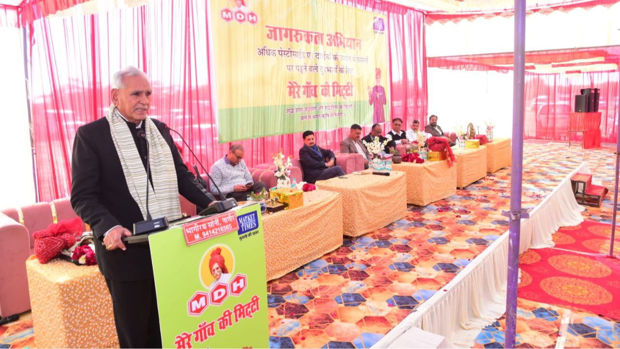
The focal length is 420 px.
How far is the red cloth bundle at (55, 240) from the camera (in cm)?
244.7
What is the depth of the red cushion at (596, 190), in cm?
607.8
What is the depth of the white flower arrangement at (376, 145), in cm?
503.9
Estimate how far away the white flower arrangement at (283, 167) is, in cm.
373.0
